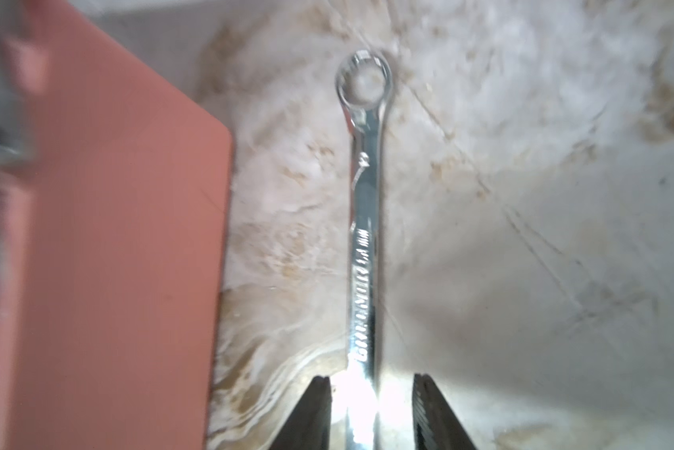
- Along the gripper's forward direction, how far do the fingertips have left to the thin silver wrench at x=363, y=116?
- 8.4 centimeters
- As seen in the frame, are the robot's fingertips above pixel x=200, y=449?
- yes
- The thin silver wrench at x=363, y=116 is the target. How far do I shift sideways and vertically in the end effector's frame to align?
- left by 0.6 centimeters / up by 7.8 centimeters
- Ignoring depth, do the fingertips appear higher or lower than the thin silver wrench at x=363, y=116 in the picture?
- lower
